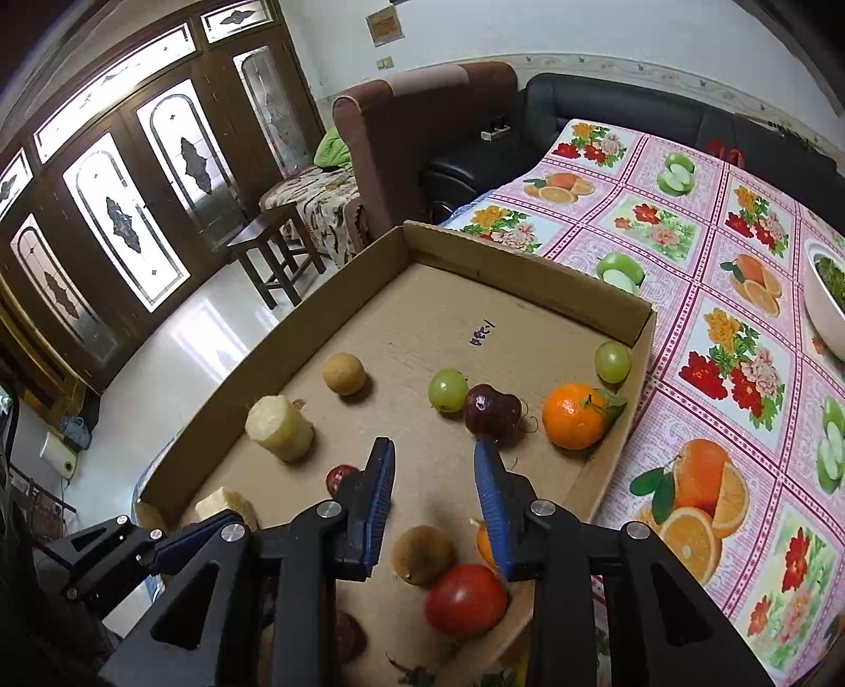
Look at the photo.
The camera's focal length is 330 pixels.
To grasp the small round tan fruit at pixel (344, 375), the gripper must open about 2.5 cm.
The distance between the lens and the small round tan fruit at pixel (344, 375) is 18.8 cm.
